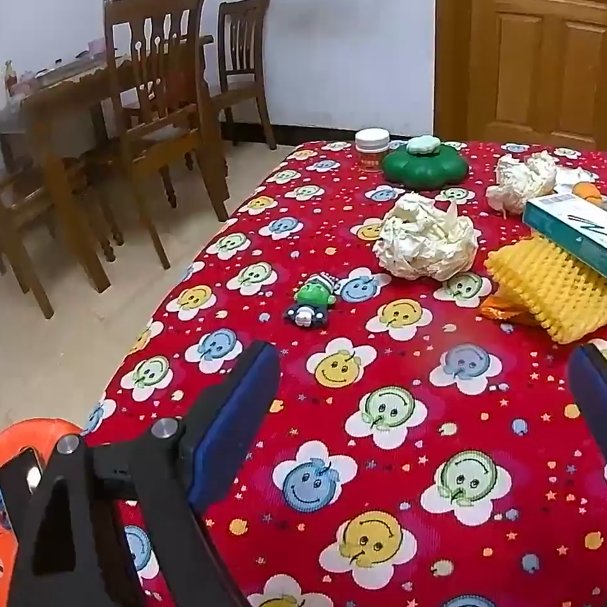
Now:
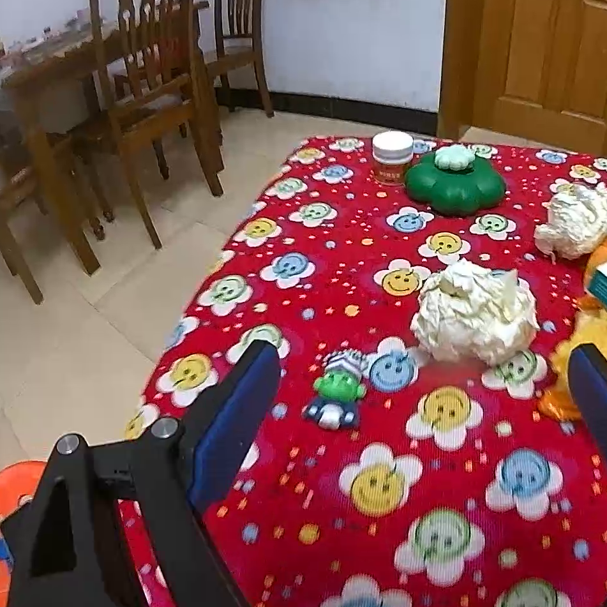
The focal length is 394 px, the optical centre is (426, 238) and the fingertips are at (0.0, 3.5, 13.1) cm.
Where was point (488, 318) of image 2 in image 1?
[434, 239]
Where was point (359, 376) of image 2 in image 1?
[331, 290]
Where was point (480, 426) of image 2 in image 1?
[429, 326]
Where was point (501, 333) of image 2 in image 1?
[444, 248]
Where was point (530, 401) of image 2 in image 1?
[474, 308]
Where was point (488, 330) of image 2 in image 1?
[433, 246]
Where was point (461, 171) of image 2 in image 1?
[428, 154]
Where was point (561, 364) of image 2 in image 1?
[495, 268]
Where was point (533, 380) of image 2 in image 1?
[479, 296]
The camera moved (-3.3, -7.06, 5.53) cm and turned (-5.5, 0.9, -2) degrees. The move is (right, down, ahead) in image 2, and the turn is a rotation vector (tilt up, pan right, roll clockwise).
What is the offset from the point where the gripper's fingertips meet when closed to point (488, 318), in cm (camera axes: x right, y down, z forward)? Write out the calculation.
Same point in image 1: (434, 239)
Lens distortion: small
With the camera's turn undone = (434, 239) rotated by (5.5, -0.9, 2) degrees = (428, 201)
Disparity in y = 201 - 318 = -117 px
Pixels from centre = 201 - 238 = -37 px
Depth = (focal length * move down - pixels from centre * move ahead) / disparity = (394 * (-7.06) - (-37) * 5.53) / (-117) = (-2781.64 - (-204.61)) / (-117) = -2577.03 / (-117) = 22.0 cm
Right of the camera ~ 3.6 cm
Down from the camera ~ 4.6 cm
From the fingertips = (right, down, depth) - fingertips = (3.6, 4.6, 22.0) - (0.0, 3.5, 13.1) = (3.6, 1.1, 8.9) cm
Would closing now pinch that exact spot? no
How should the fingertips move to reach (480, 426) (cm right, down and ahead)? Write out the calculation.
Same point in image 1: (429, 326)
Lens distortion: too large to triangulate
Estimated depth ~ 19.6 cm
Right of the camera ~ 3.0 cm
Down from the camera ~ 10.2 cm
From the fingertips = (right, down, depth) - fingertips = (3.0, 10.2, 19.6) - (0.0, 3.5, 13.1) = (3.0, 6.7, 6.5) cm
Would closing now pinch that exact spot? no
